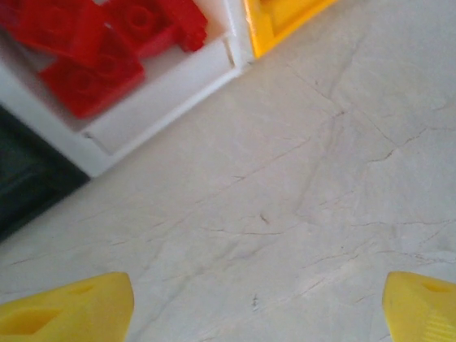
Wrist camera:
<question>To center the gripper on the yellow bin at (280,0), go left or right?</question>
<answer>right</answer>
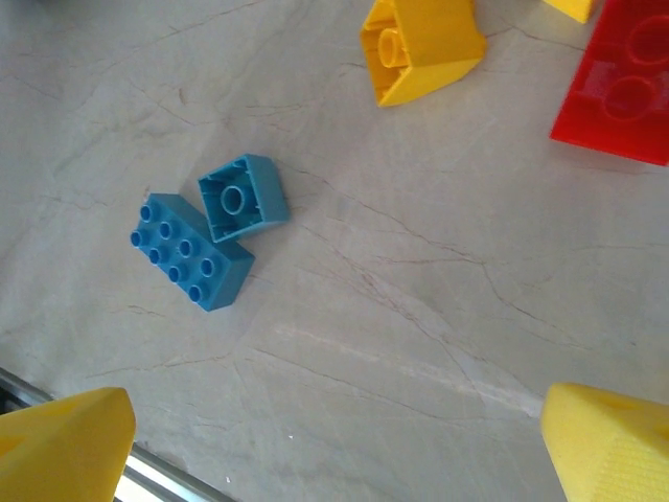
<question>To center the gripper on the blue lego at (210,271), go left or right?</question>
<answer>left</answer>
